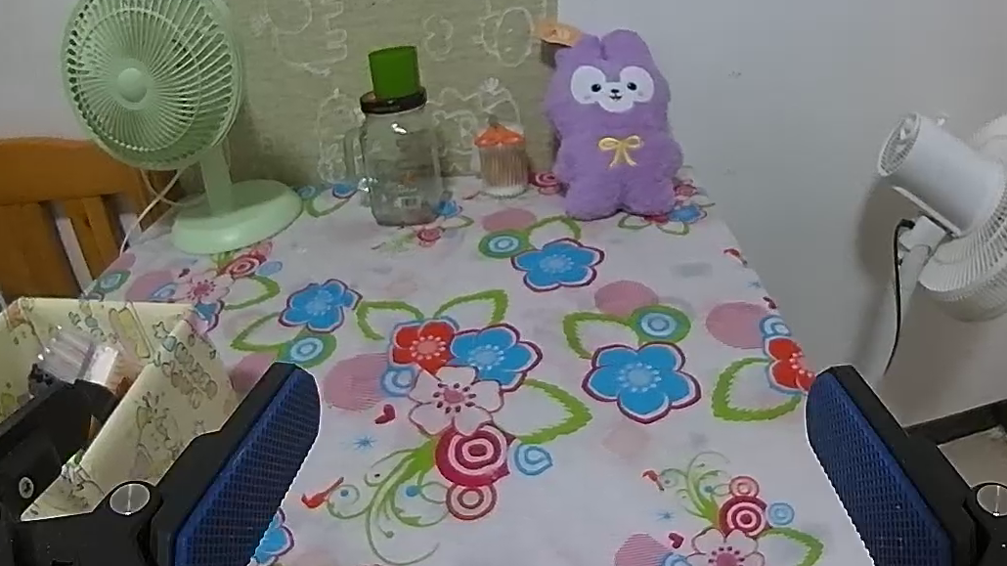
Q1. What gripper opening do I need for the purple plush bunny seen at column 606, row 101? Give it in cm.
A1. Around 11.9 cm, I'd say.

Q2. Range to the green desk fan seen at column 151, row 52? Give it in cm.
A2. It's roughly 45.8 cm from the lens.

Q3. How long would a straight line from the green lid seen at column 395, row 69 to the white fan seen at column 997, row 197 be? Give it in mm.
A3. Approximately 711 mm.

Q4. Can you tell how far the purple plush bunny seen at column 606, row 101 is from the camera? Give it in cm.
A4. Its depth is about 63.4 cm.

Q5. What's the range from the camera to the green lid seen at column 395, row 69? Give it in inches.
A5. 23.0 in from the camera.

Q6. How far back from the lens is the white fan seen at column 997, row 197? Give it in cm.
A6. Somewhere near 59.6 cm.

